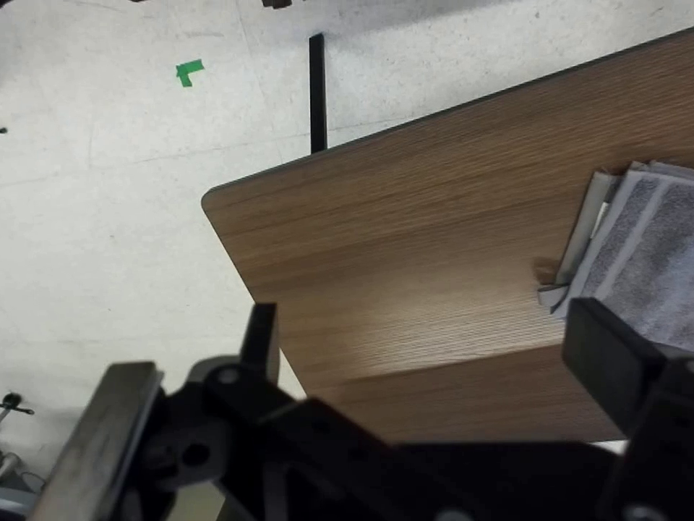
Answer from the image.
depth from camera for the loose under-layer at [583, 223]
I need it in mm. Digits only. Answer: 529
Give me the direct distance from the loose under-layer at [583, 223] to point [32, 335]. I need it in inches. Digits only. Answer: 84.3
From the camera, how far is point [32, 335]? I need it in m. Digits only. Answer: 2.056
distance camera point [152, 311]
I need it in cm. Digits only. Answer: 184.4
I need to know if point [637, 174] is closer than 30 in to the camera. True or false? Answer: true
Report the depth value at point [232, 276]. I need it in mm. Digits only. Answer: 1683
